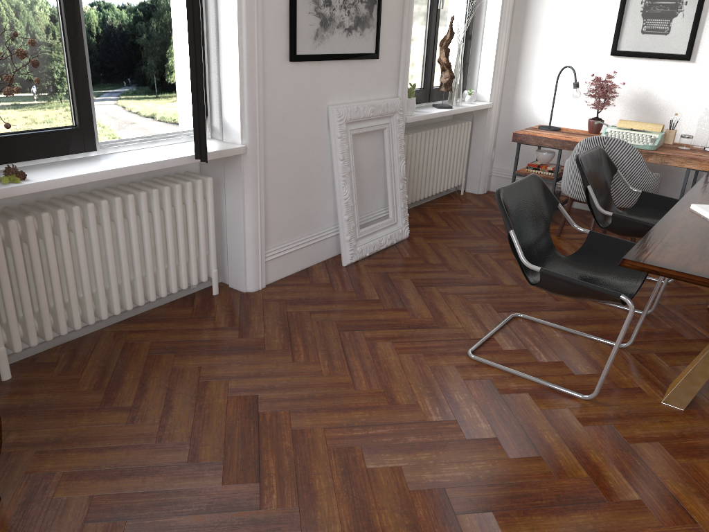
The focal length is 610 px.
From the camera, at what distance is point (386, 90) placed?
4.42 metres

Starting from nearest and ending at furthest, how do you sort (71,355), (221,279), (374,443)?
(374,443)
(71,355)
(221,279)

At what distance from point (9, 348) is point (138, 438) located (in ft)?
2.85

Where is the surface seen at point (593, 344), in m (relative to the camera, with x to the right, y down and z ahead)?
(1.30, 0.36, 3.35)

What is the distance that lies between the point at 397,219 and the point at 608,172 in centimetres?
152

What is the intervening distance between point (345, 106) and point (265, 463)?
2.51 m

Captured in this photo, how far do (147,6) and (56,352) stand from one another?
15.4 feet

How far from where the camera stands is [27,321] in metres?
2.80

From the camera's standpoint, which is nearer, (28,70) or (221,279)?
(28,70)

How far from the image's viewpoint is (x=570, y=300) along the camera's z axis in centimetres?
388

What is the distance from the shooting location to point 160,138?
131 inches

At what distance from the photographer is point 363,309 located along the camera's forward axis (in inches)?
143

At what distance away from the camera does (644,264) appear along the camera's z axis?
7.82ft

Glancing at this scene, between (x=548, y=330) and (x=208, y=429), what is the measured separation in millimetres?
1977

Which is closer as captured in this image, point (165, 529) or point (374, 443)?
point (165, 529)

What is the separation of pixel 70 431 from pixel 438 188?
4.07 m

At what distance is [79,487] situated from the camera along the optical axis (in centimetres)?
218

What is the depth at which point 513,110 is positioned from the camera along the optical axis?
6026 millimetres

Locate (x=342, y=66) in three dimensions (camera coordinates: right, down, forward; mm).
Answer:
(-78, -1367, 3949)

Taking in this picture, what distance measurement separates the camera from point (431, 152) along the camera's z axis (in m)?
5.43

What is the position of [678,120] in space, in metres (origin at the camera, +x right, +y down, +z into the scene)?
(2.64, -1.30, 5.01)

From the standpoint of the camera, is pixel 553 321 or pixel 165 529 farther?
pixel 553 321

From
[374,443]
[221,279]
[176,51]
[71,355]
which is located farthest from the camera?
[221,279]
